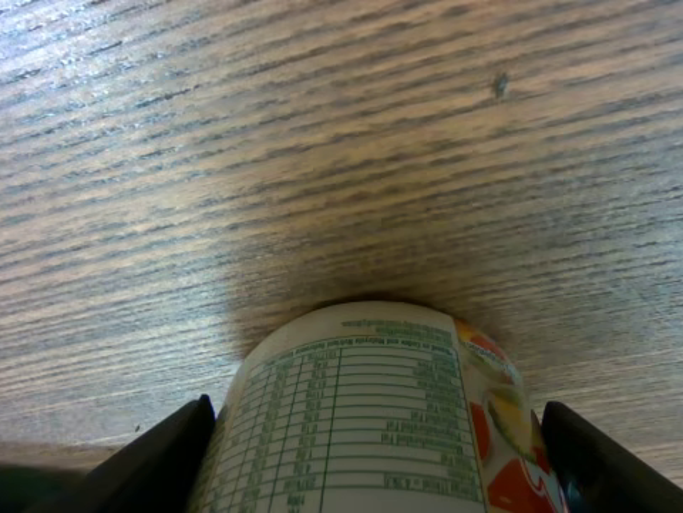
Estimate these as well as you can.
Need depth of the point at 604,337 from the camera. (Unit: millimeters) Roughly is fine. 95 mm
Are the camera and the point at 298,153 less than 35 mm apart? nope
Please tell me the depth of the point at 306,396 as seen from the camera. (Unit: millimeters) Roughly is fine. 72 mm
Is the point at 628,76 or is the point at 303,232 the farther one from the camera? the point at 303,232
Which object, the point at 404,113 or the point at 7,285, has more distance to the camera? the point at 7,285
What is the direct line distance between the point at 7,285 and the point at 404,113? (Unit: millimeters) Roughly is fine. 92 mm
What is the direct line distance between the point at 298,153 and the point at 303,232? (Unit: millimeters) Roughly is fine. 16 mm
